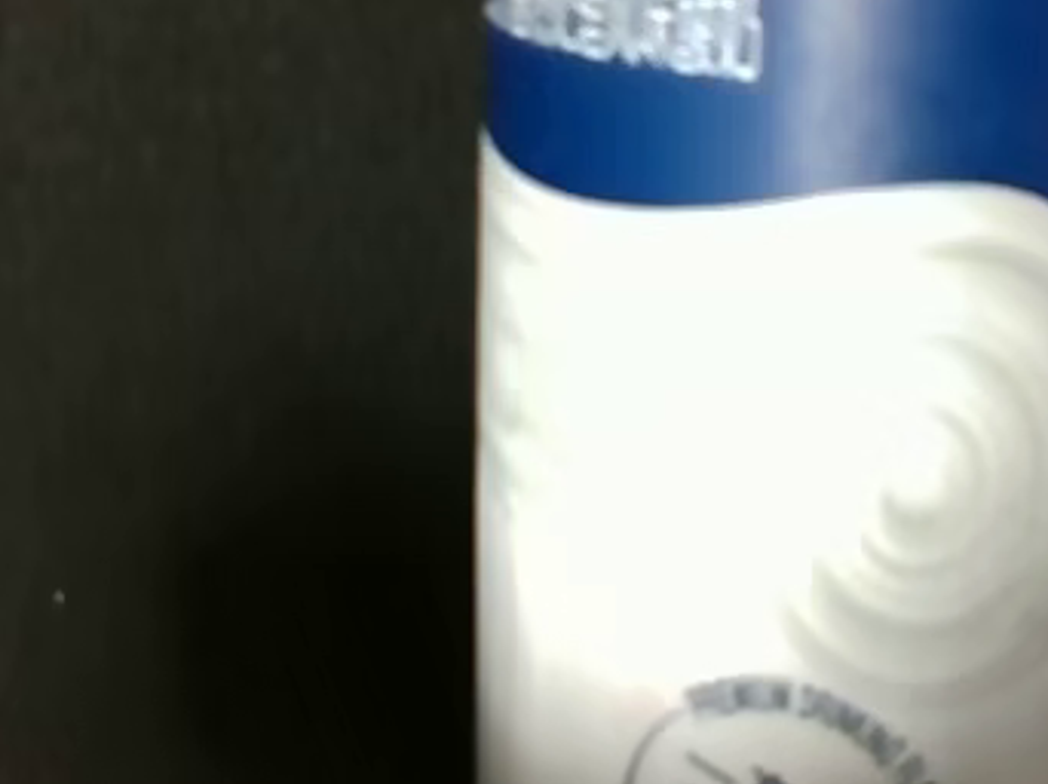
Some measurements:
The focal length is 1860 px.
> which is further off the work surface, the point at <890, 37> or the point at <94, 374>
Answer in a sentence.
The one that's higher is the point at <890, 37>.
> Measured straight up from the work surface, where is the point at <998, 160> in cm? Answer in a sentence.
Relative to the work surface, the height of the point at <998, 160> is 4.7 cm.
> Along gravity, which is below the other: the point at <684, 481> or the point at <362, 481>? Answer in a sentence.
The one that's lower is the point at <362, 481>.
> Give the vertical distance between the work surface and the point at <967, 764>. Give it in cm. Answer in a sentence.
The point at <967, 764> is 4.7 cm above the work surface.
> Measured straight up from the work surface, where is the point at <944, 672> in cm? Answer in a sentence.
Relative to the work surface, the height of the point at <944, 672> is 4.7 cm.
